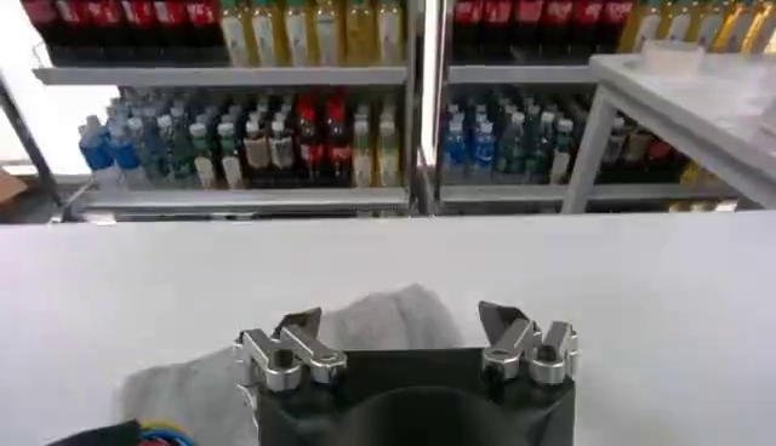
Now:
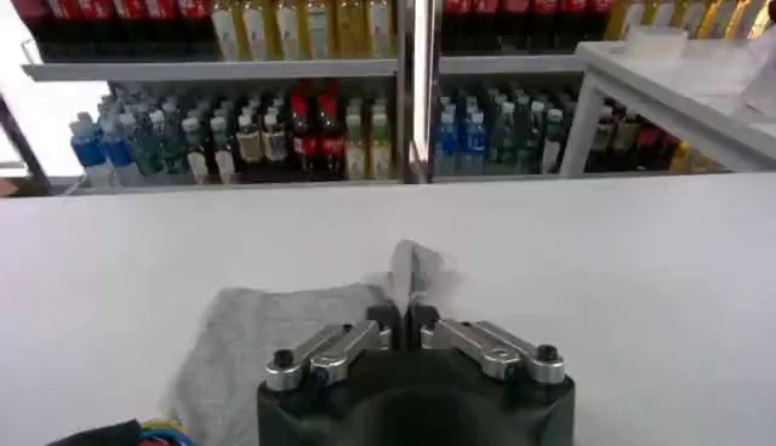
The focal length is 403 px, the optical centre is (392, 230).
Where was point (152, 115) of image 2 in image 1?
[159, 120]
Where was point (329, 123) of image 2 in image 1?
[336, 130]
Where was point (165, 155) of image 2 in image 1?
[172, 160]
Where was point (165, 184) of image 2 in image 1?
[171, 188]
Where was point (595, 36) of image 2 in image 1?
[608, 49]
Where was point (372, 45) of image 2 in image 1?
[382, 53]
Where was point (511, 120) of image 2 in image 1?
[520, 130]
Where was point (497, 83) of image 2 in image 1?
[507, 91]
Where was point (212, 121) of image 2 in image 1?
[220, 127]
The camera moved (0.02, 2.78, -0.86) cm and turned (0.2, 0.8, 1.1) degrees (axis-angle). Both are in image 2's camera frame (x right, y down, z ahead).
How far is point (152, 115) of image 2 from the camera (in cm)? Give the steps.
Same point in image 1: (159, 120)
Lens distortion: small
With the camera's turn undone = (159, 120) rotated by (-0.2, -0.8, -1.1) degrees = (150, 125)
Disparity in y = 125 - 115 = 10 px
Pixels from centre = 125 - 230 = -105 px
Depth = (focal length · move down - pixels from centre · move ahead) / disparity = (403 · 2.78 - (-105) · (-0.86)) / 10 = (1120.34 - 90.3) / 10 = 1030.04 / 10 = 103.0 cm
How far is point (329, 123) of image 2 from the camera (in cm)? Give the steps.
Same point in image 1: (336, 130)
Lens distortion: small
With the camera's turn undone = (336, 130) rotated by (-0.2, -0.8, -1.1) degrees = (328, 132)
Disparity in y = 132 - 123 = 9 px, too small to triangulate
Depth ≈ 105.7 cm
